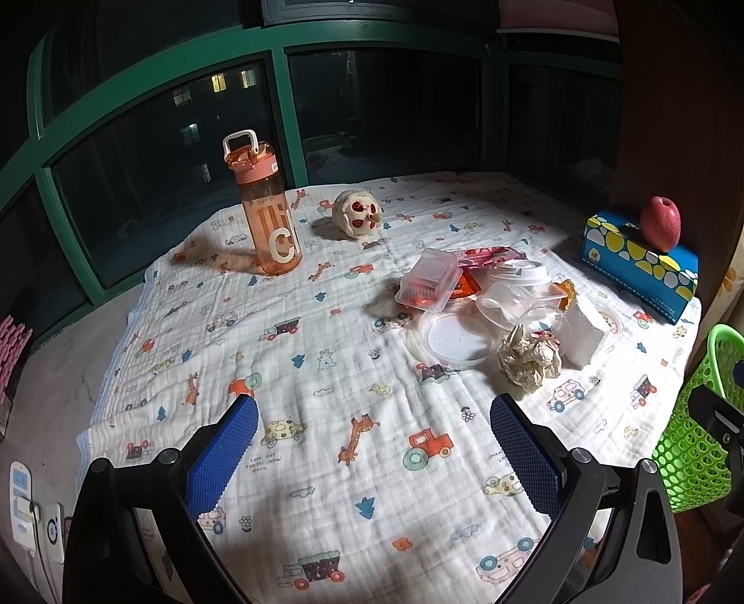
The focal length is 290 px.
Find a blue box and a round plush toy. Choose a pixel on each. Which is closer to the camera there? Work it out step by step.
Blue box: pixel (608, 239), depth ≈ 32.4 cm
Round plush toy: pixel (357, 217), depth ≈ 46.9 cm
Comparison: 32.4 < 46.9
Closer to the camera: blue box
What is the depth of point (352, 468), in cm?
21.7
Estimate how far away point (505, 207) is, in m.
0.578
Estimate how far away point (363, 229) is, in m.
0.489
